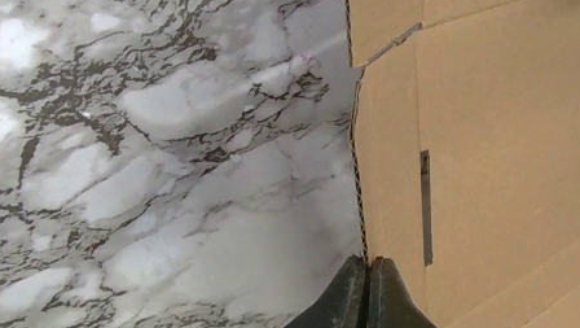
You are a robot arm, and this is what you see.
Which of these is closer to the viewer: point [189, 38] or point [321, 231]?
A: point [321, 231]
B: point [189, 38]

B

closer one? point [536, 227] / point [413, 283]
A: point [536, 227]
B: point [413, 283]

B

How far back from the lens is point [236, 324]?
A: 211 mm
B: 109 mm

A

